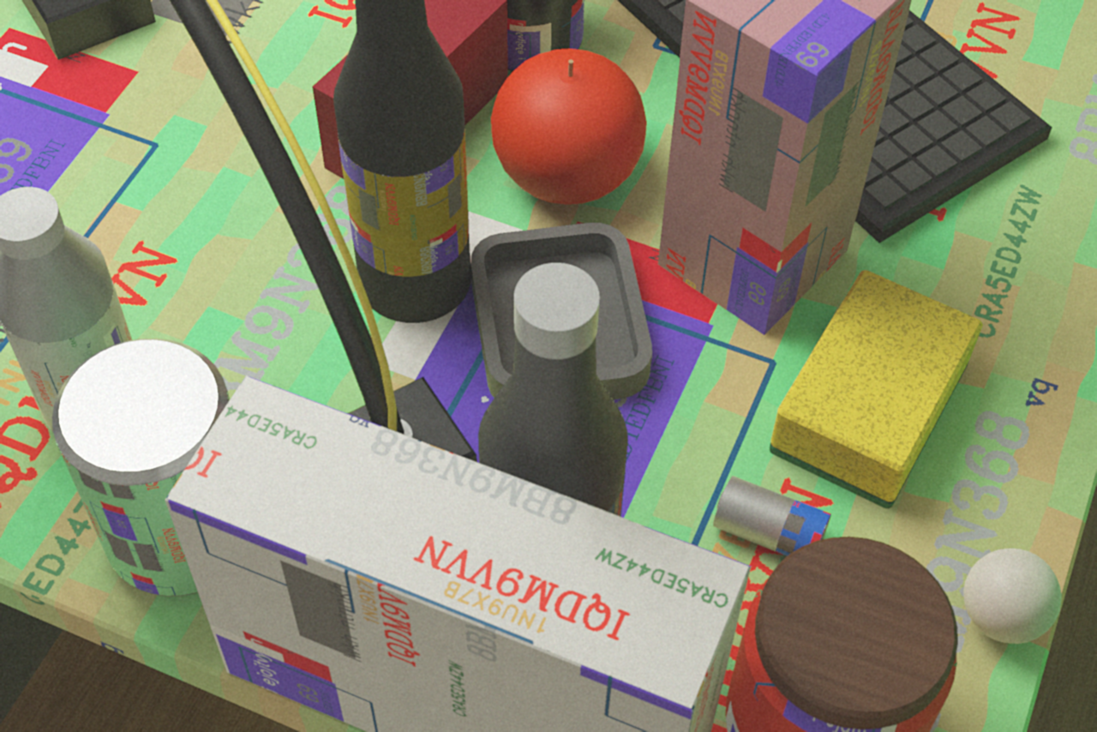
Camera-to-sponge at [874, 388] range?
approx. 0.788 metres
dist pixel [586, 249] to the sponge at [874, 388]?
approx. 0.178 metres
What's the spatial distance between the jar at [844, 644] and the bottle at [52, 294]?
approx. 0.372 metres
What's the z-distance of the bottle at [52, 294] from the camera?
approx. 0.722 metres
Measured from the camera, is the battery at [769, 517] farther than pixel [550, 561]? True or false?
true
